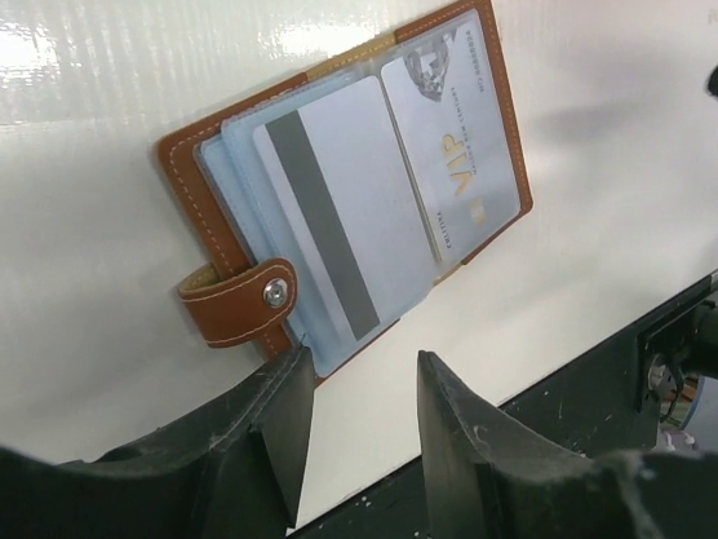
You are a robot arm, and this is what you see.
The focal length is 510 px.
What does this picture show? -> An open brown card holder with cards in clear sleeves lies on a shiny white surface, with the dark jaws of a gripper in front of it.
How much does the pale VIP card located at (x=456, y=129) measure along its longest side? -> 9.1 centimeters
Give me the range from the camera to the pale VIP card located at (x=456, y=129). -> 21.3 centimeters
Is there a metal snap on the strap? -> Yes, the strap has a round metal snap on it.
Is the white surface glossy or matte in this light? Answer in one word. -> Glossy
